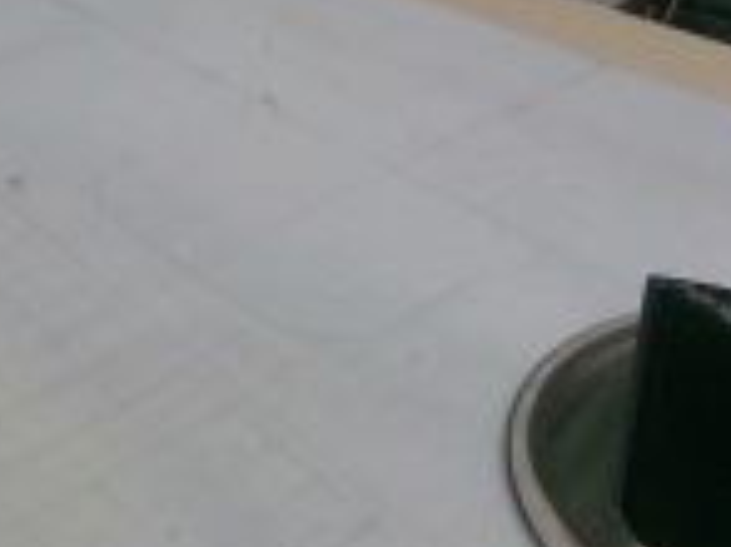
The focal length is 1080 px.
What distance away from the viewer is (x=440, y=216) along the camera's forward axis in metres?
0.402

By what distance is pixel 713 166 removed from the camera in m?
0.435

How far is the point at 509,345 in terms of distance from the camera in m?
0.345

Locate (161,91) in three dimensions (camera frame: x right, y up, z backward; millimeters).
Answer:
(-91, 81, -479)

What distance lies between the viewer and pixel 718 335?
97 millimetres

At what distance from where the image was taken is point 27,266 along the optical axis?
1.204ft

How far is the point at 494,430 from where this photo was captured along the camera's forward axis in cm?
31.5

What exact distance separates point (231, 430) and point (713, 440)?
0.222 meters

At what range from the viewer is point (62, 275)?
14.27 inches

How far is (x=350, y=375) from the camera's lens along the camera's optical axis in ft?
1.080

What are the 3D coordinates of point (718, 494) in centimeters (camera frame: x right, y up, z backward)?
(2.8, -1.8, -9.7)

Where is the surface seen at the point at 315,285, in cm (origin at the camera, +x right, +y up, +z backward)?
(-1.8, -0.4, -36.5)

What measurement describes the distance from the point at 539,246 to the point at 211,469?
0.491 feet

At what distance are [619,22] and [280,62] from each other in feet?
0.519

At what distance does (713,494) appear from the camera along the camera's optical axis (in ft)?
0.321

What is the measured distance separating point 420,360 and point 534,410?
0.037 metres
